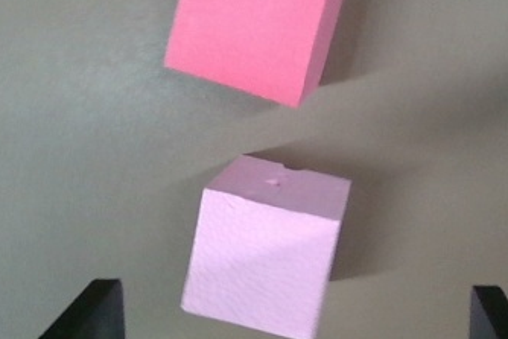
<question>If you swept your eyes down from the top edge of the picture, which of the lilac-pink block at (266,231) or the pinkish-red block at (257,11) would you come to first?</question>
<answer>the pinkish-red block</answer>
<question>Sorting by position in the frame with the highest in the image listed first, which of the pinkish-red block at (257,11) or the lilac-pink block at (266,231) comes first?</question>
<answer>the pinkish-red block</answer>
